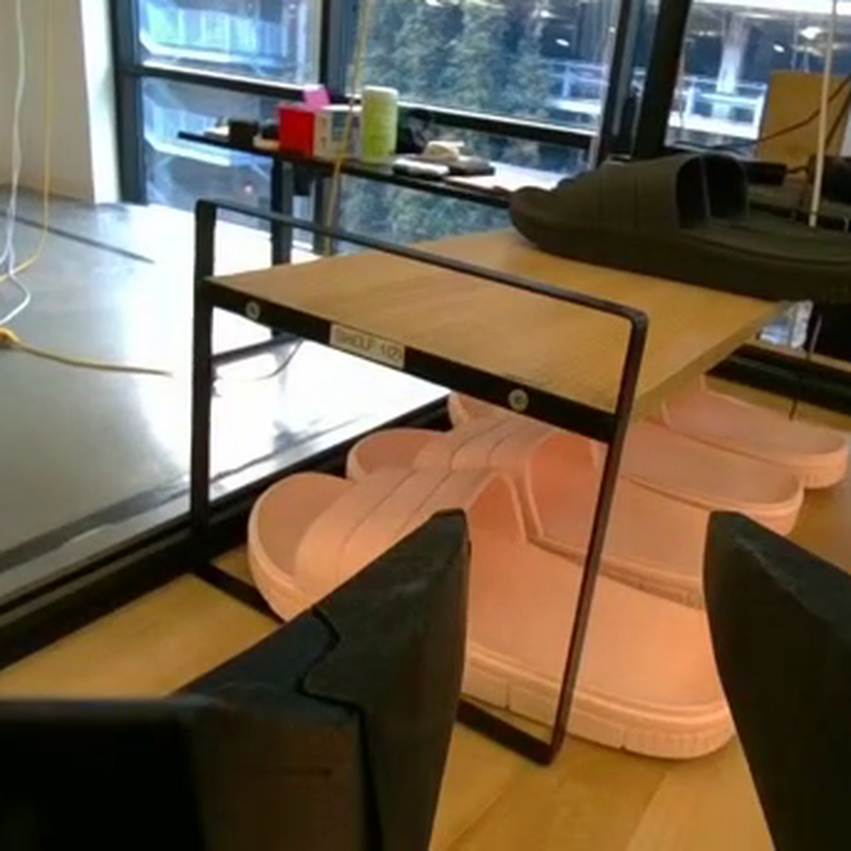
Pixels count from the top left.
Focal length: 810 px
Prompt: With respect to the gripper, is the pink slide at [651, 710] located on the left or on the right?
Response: right

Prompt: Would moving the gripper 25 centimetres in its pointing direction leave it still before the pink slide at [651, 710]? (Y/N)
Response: N

